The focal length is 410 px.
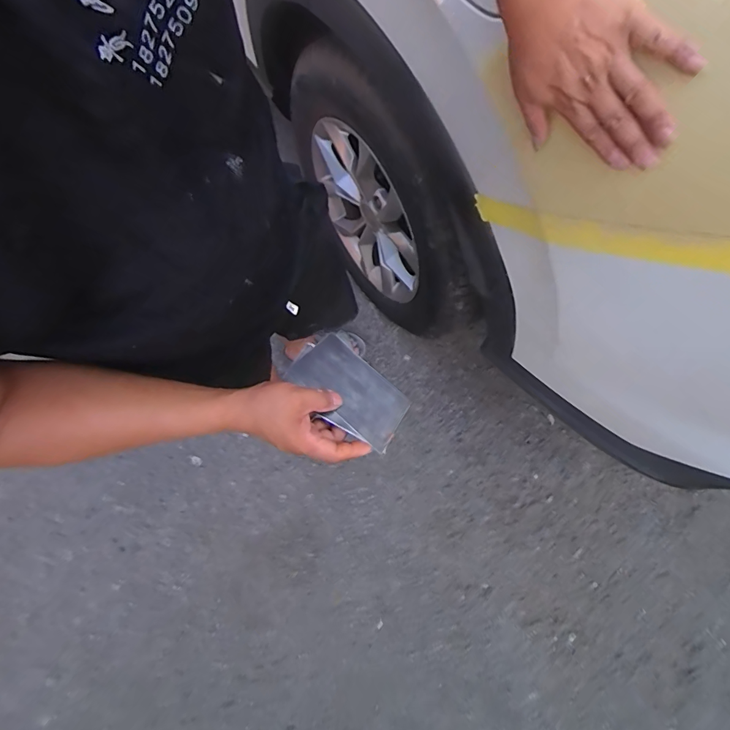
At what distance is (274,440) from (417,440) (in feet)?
3.064

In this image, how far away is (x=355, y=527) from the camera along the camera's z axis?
1203 mm

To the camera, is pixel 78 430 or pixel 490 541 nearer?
pixel 78 430

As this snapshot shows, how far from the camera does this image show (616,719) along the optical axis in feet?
3.945

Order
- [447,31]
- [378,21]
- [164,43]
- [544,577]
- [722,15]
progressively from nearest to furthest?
[164,43]
[722,15]
[447,31]
[378,21]
[544,577]

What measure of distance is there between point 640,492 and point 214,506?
135.1 centimetres

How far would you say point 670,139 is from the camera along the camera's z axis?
0.334 m

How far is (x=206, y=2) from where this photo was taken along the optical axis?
0.675ft

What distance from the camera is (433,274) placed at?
85.0 cm

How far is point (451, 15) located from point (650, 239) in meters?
0.303

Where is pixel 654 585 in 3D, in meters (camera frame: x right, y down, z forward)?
(0.857, 0.653, 1.200)

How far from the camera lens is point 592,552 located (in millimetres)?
1237

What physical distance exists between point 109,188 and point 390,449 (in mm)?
1153

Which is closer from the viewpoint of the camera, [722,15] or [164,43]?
[164,43]

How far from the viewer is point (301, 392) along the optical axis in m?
0.419

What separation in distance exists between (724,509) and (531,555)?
24.89 inches

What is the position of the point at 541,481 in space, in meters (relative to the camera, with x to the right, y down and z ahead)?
(0.551, 0.364, 1.266)

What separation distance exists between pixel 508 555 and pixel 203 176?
4.282ft

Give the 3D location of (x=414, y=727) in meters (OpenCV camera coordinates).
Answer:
(0.132, 0.968, 1.083)

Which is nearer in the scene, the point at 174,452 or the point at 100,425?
the point at 100,425

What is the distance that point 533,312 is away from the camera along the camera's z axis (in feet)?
2.081

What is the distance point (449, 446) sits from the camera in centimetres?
131.3

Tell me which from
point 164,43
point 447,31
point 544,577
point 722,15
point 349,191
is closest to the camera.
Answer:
point 164,43
